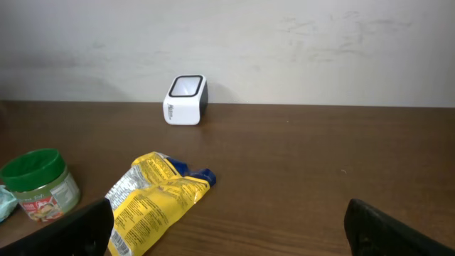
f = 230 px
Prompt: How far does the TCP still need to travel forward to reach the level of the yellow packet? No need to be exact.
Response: about 190 mm

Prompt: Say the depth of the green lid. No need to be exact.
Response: about 301 mm

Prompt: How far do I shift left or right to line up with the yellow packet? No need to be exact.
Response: 96 mm left

